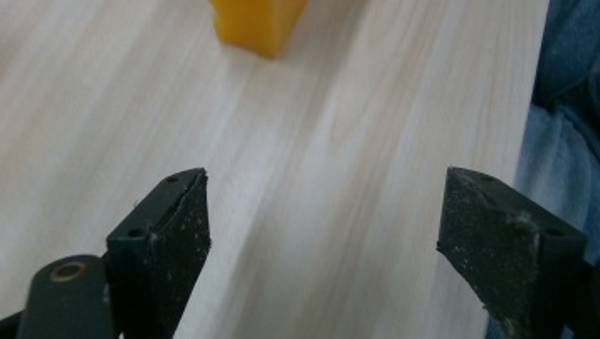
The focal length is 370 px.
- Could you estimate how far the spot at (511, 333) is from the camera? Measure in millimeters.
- Around 73 mm
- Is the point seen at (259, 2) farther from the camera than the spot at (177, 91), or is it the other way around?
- The spot at (177, 91)
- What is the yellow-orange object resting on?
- It appears to be resting on the pale wood-grain surface.
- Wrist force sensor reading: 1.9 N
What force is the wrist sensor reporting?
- The wrist sensor is reporting 1.9 N.
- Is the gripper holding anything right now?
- No, the gripper's fingers are apart with nothing between them.
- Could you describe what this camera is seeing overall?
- The view looks down at a pale wood-grain surface, with two dark, scuffed gripper fingers reaching in from the lower left and lower right. Part of a yellow-orange object shows at the top edge. Blue denim-like fabric is visible along the right side.
